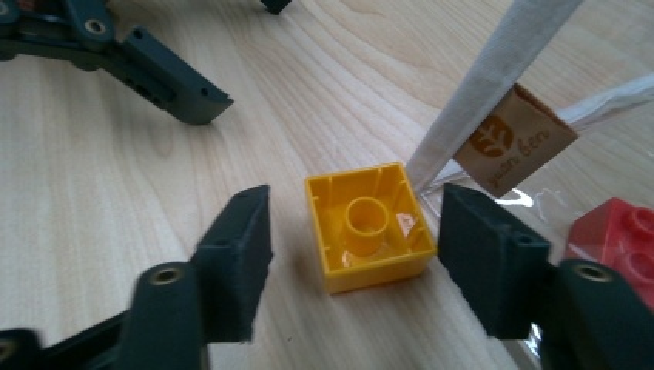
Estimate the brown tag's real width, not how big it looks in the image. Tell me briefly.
The breadth of the brown tag is about 1.8 centimetres.

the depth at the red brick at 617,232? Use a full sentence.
From the viewpoint of this photo, the red brick at 617,232 is 9.8 centimetres away.

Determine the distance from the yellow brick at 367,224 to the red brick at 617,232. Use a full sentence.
Measured in 3D, the distance from the yellow brick at 367,224 to the red brick at 617,232 is 7.4 centimetres.

